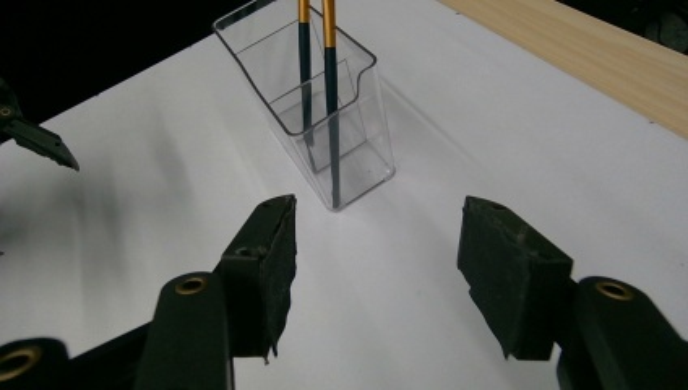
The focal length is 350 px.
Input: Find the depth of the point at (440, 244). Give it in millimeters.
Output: Roughly 232 mm from the viewpoint.
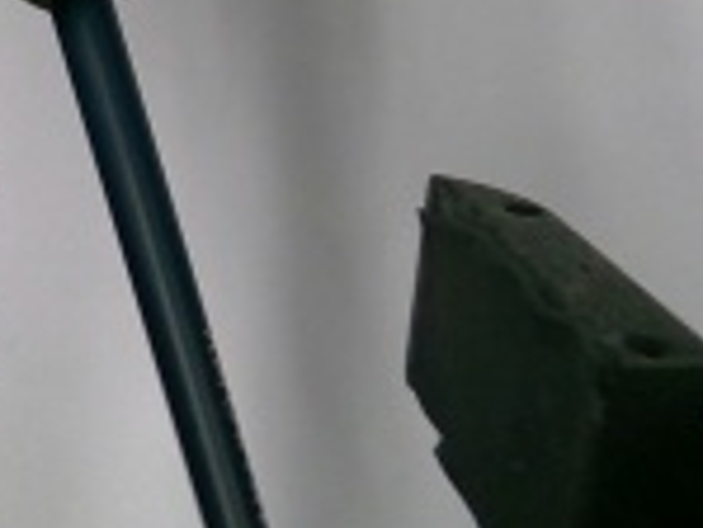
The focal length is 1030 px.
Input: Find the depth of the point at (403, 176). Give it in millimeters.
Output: Roughly 233 mm from the viewpoint.
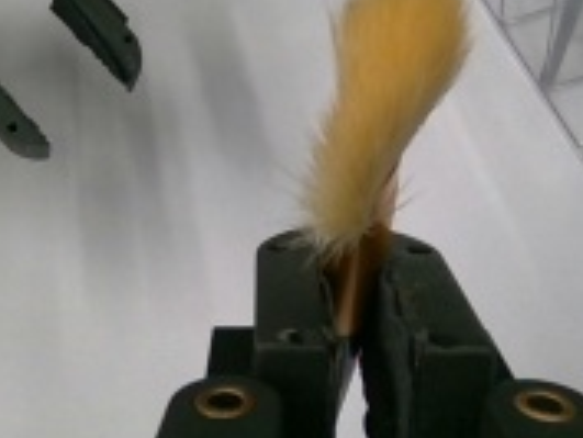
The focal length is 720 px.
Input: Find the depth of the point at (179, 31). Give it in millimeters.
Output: Roughly 353 mm from the viewpoint.
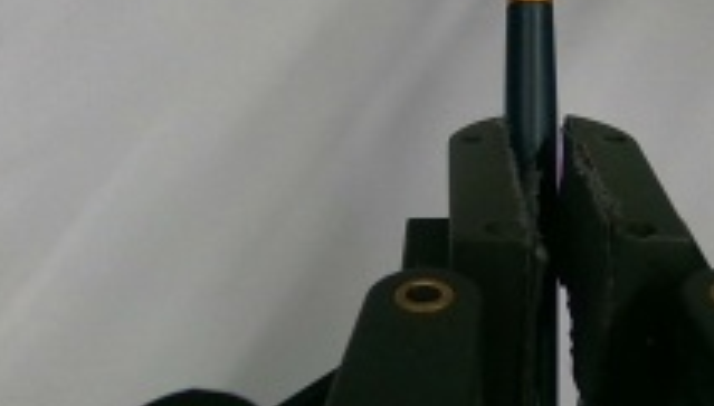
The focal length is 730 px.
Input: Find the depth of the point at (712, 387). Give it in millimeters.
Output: Roughly 59 mm from the viewpoint.
